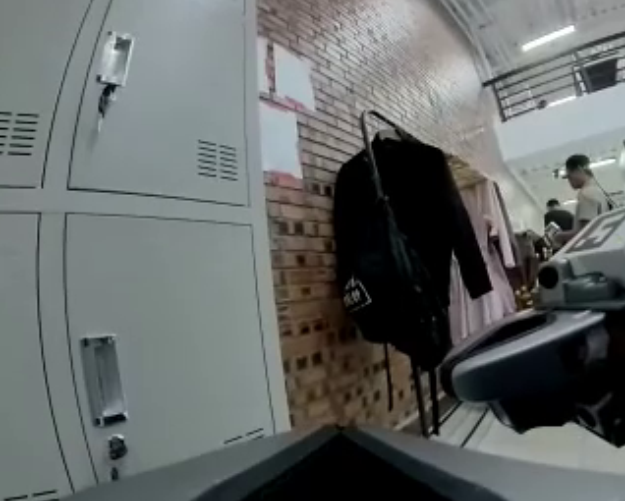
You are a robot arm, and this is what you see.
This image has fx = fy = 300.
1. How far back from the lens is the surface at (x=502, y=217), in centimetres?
It's about 140.0 centimetres away.
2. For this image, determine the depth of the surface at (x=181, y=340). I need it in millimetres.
The camera is 364 millimetres from the surface at (x=181, y=340).
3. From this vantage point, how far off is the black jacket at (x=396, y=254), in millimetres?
It's roughly 883 millimetres from the lens.
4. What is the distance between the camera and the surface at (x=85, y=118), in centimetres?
It's 33.3 centimetres away.
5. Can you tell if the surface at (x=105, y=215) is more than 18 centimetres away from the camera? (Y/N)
Y
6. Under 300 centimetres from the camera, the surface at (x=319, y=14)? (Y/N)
Y
